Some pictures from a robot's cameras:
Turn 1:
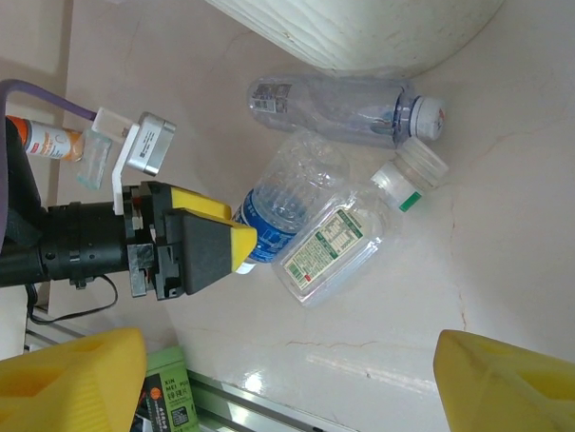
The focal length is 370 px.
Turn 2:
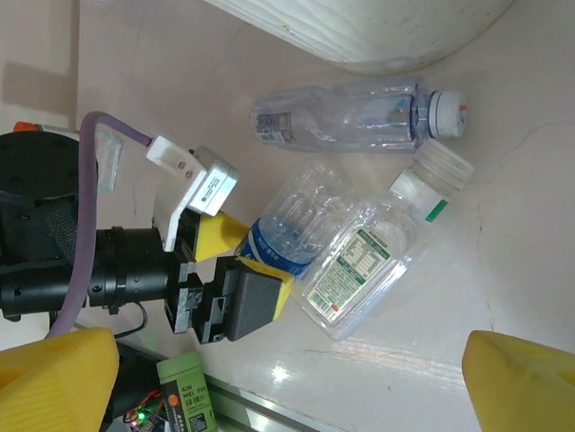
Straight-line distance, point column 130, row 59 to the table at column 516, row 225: 56 centimetres.
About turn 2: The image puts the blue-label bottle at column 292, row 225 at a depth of 30 centimetres.
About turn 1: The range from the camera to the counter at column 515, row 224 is 28 centimetres.
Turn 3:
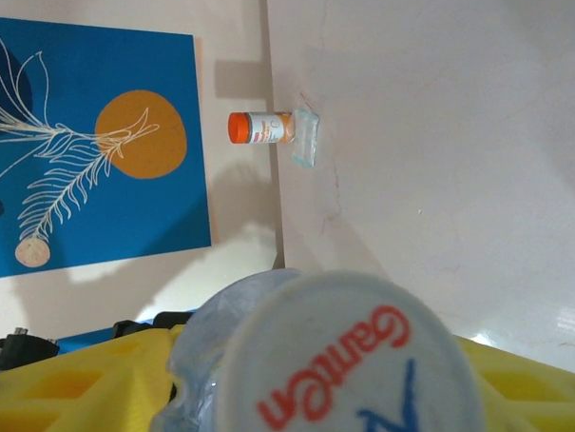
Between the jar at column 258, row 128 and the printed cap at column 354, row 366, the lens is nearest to the printed cap.
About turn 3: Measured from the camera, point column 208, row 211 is 75 centimetres away.
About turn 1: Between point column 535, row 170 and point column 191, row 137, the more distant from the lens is point column 191, row 137.
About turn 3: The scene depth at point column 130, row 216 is 68 centimetres.
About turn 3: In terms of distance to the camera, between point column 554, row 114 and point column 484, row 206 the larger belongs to point column 484, row 206.
